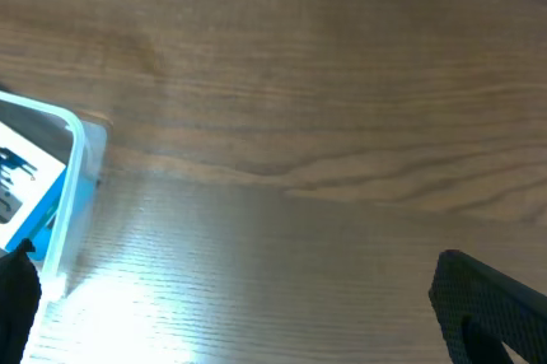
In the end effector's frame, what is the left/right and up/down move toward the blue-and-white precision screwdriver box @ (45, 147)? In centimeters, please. left 16.4; down 8.8
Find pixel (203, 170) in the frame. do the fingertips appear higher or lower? Lower
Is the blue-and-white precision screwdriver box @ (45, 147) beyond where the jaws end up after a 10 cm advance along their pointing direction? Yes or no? Yes
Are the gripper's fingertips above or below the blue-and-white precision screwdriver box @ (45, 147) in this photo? Below
